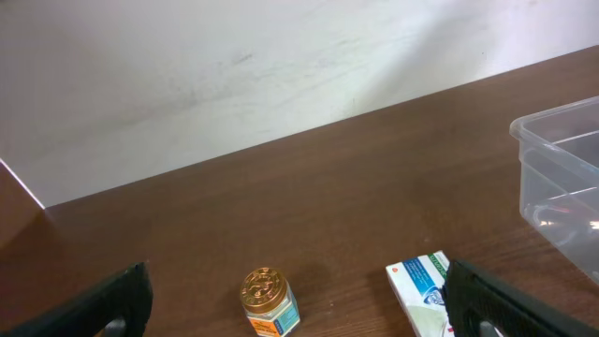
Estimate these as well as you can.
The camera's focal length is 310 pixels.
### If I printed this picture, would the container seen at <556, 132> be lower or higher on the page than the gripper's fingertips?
Higher

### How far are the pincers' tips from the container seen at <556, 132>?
29.3 centimeters

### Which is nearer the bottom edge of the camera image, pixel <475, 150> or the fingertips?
The fingertips

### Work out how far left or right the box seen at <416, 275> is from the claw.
Right 9.5 centimeters

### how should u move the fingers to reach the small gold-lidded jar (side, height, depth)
Left 2.4 centimeters; down 12.4 centimeters; forward 9.4 centimeters

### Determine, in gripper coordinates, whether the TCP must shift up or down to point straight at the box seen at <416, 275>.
Down

